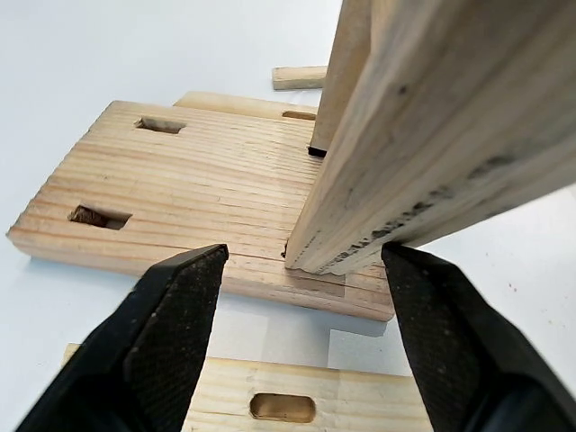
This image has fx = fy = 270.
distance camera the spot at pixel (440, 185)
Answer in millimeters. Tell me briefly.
Relative to the camera, the spot at pixel (440, 185) sits at a depth of 60 mm.
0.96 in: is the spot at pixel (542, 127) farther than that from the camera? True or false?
true
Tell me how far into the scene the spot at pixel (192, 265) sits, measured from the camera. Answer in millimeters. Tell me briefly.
From the viewpoint of this photo, the spot at pixel (192, 265) is 75 mm away.
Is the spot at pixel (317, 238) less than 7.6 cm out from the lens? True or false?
false
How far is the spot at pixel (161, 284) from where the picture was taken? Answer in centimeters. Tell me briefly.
The camera is separated from the spot at pixel (161, 284) by 6.4 cm.
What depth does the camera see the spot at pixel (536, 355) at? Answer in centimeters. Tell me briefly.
The spot at pixel (536, 355) lies at roughly 5.4 cm from the camera.
